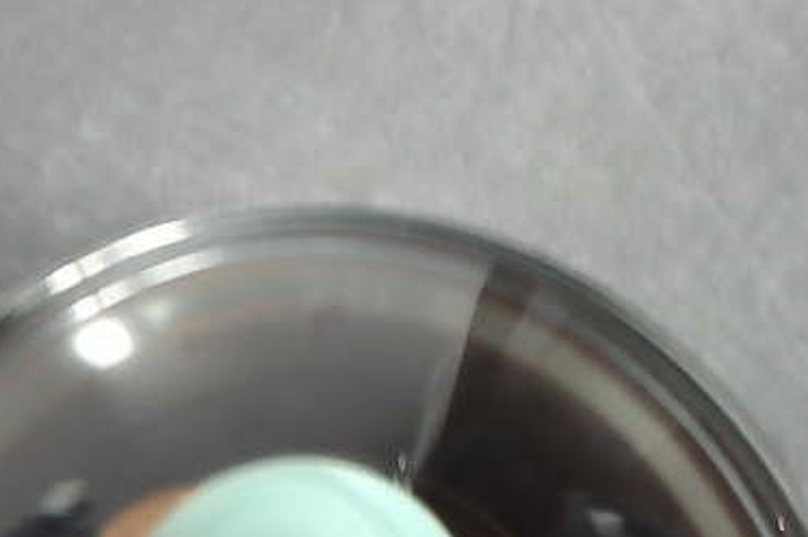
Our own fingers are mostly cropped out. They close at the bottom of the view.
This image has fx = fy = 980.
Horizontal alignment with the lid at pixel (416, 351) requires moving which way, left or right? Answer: Aligning the TCP with the lid at pixel (416, 351) requires a shift to the right.
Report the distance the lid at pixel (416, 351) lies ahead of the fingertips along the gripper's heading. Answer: The gripper's remaining advance to be level with the lid at pixel (416, 351) is 6.0 cm.
